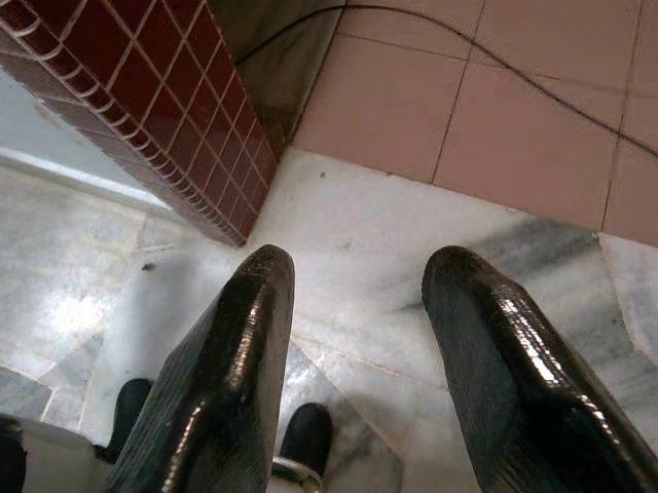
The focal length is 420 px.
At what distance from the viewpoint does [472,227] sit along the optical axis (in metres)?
0.710

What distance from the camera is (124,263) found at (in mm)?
747

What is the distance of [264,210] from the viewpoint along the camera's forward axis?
753 mm

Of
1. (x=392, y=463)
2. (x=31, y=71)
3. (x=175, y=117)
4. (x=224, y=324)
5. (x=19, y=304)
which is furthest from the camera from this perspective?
(x=19, y=304)

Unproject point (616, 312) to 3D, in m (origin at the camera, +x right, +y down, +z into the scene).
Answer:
(0.463, 0.107, 0.654)

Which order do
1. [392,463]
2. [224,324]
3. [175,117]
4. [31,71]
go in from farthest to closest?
[392,463], [175,117], [31,71], [224,324]

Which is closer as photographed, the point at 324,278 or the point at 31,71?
the point at 31,71

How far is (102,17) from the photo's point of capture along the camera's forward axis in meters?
0.309

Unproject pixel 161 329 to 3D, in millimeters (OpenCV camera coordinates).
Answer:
(-273, 143, 707)

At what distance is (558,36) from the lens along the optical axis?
80.7 centimetres

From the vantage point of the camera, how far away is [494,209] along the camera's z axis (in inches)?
28.17

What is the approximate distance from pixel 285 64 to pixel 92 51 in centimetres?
59.7

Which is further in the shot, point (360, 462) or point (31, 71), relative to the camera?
point (360, 462)

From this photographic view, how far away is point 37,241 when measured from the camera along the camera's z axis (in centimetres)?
77.8

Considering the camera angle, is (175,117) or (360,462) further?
(360,462)

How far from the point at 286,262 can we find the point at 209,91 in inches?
17.55

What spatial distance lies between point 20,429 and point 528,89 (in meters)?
0.889

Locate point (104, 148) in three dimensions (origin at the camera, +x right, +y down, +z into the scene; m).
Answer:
(-0.221, -0.097, 0.420)

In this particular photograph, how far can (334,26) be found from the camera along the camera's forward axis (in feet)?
2.820

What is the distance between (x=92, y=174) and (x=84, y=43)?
0.437 metres

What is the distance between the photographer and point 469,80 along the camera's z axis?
0.794 m

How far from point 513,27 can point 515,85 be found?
13.6 centimetres

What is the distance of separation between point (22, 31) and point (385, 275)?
0.557 m
